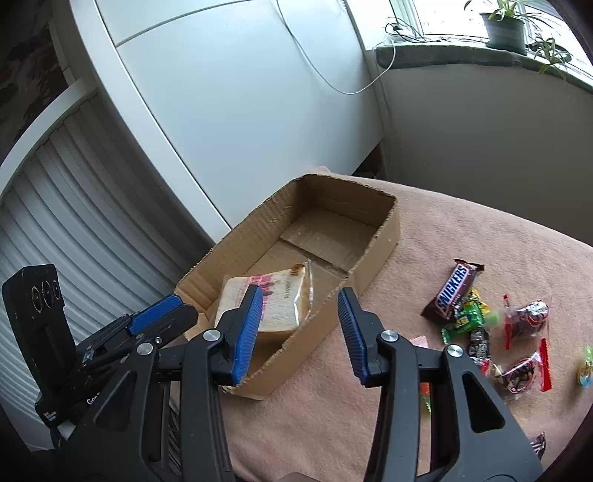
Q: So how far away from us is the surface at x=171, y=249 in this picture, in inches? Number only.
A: 17.5
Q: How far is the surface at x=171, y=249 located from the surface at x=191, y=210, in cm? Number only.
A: 18.2
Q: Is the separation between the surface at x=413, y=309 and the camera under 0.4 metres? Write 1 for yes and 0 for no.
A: 1
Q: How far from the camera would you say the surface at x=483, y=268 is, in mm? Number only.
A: 176
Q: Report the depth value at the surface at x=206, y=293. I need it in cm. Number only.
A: 29.2
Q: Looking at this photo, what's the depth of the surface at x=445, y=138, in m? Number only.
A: 0.559
